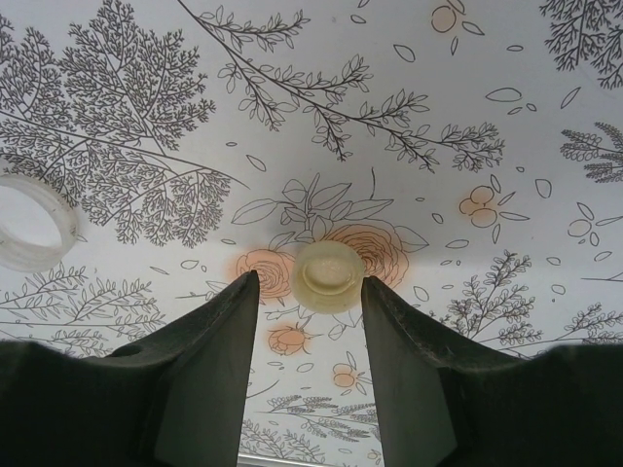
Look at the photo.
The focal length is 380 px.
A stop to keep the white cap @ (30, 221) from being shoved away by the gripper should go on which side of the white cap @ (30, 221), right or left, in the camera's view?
left
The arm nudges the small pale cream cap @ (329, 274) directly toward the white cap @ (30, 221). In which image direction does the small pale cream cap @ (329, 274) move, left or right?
left
